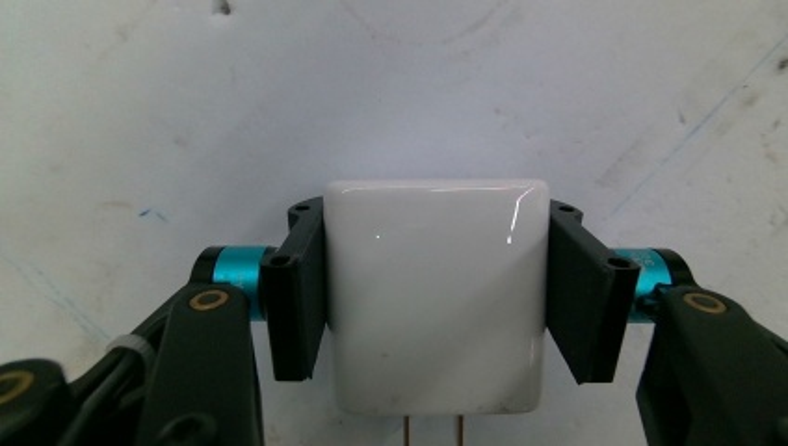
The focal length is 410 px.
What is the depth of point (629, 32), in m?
0.106
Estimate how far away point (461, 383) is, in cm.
7.6
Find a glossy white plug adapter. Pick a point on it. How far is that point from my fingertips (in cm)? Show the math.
Where the fingertips would meet: pixel (428, 249), depth: about 11.4 cm
Glossy white plug adapter: pixel (435, 259), depth: about 7.2 cm
Ahead = object depth - fingertip depth = 7.2 - 11.4 = -4.2 cm
Right of the fingertips: about -0.2 cm
Down from the fingertips: about -0.1 cm
Total distance = sqrt(ahead^2 + right^2 + down^2) = sqrt((-4.2)^2 + (-0.2)^2 + (-0.1)^2) = 4.2 cm
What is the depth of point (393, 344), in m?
0.075
